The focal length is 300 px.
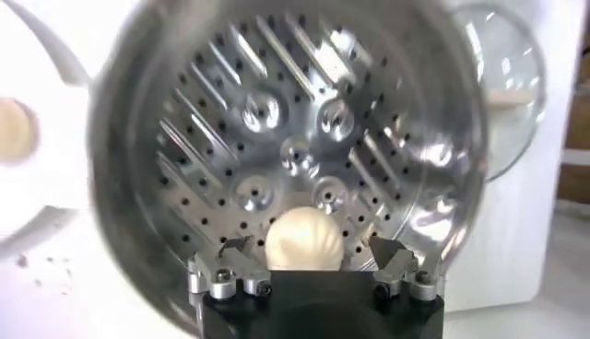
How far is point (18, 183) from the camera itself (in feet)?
1.244

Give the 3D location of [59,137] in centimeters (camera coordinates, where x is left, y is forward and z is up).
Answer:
(31.0, 38.7, 4.3)

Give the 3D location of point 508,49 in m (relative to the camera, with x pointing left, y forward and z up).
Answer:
(-0.410, 0.583, 0.237)

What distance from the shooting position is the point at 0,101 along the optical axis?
1.199 feet

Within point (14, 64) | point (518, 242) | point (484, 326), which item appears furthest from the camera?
point (518, 242)

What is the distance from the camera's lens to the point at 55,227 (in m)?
0.393

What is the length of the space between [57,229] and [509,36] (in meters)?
0.824

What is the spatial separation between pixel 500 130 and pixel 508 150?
47 millimetres

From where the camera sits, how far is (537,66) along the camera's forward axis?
1.989 feet

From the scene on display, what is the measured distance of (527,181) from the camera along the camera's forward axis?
0.628 meters

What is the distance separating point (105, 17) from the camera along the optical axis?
39.5 cm

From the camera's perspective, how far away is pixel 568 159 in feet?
5.473

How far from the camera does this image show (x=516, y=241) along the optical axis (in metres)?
0.634

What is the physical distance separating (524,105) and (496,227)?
0.255 m

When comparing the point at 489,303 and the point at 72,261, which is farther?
the point at 489,303

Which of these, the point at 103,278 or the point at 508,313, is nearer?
the point at 103,278

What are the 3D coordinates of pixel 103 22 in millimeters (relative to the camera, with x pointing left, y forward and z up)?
(257, 395, 196)

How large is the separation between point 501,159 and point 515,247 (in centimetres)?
19.4

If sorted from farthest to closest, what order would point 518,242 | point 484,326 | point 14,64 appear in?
point 518,242 → point 484,326 → point 14,64

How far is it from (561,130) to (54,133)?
0.917m

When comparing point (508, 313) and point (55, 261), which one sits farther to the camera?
point (508, 313)

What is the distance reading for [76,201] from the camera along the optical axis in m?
0.398

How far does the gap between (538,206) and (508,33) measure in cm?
36.6
